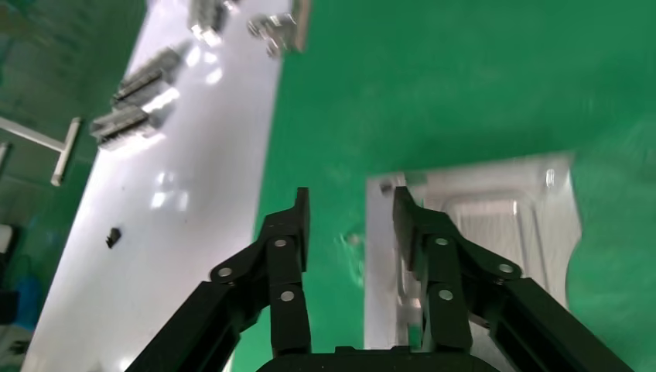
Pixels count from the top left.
Guess how far point (171, 56) is from the lens.
A: 17.1 centimeters
B: 82.6 centimeters
C: 28.9 centimeters
D: 48.9 centimeters
-> D
For this image, is the camera closer to point (169, 24) or not, when compared with point (247, 22)?
A: Yes
B: No
-> B
From the camera, how far is point (175, 74)?
A: 82.2 centimeters
B: 48.0 centimeters
C: 28.1 centimeters
D: 16.4 centimeters
-> B
Estimate the distance from the camera to point (162, 50).
A: 50.6 centimeters
B: 30.1 centimeters
-> A
please estimate depth for point (172, 80)
A: 47.9 centimeters
B: 103.2 centimeters
-> A
What's the z-distance of point (234, 20) from the camera?
A: 23.6 centimeters
B: 46.9 centimeters
-> B
What's the length of the vector from point (171, 56) to point (169, 24)?
A: 19.3 centimeters
B: 4.0 centimeters
C: 8.8 centimeters
D: 42.3 centimeters
-> C
